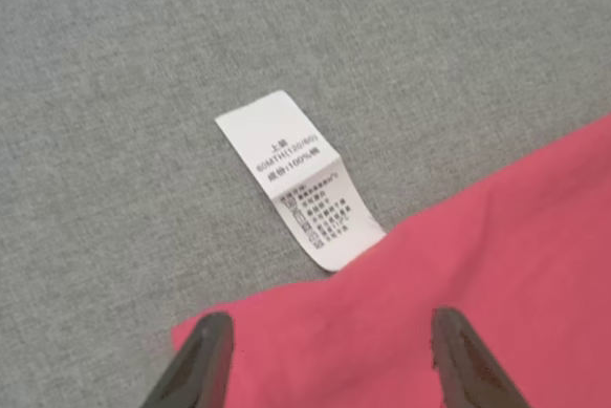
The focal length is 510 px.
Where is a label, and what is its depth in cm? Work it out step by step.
Position in the image: (300, 180)
Edge pixels: (252, 102), (357, 256)
Span in pixels = √((357 - 252)² + (256 - 102)²) = 186 px
Actual span ≈ 6.0 cm
Distance from the camera = focal length × actual span / span in pixels = 510 × 6.0 / 186 = 16.5 cm
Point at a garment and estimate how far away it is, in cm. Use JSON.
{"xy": [604, 300], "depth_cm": 17.4}
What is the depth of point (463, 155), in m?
0.18
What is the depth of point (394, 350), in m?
0.16
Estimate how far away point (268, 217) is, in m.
0.16
